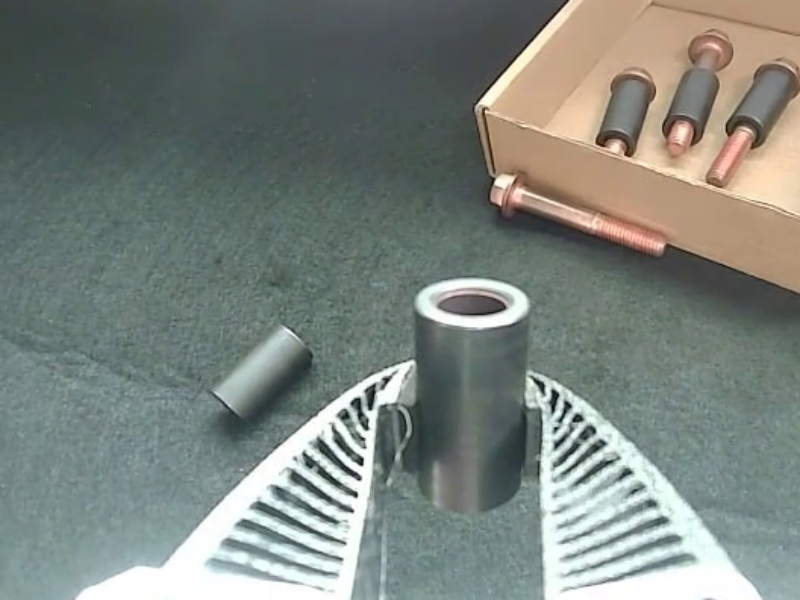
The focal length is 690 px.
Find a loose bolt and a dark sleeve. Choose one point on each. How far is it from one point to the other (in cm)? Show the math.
Loose bolt: pixel (576, 217), depth ≈ 29.7 cm
Dark sleeve: pixel (471, 390), depth ≈ 10.7 cm
Gap in the image plane ≈ 6.2 cm
Depth gap = 29.7 − 10.7 = 19.0 cm
Distance = √(gap in the image plane² + depth gap²) = √(6.2² + 19.0²) = 20.0 cm
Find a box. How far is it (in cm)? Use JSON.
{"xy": [667, 223], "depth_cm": 27.9}
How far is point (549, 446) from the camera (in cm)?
10.6
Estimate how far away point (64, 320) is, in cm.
33.0
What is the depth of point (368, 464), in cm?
9.9
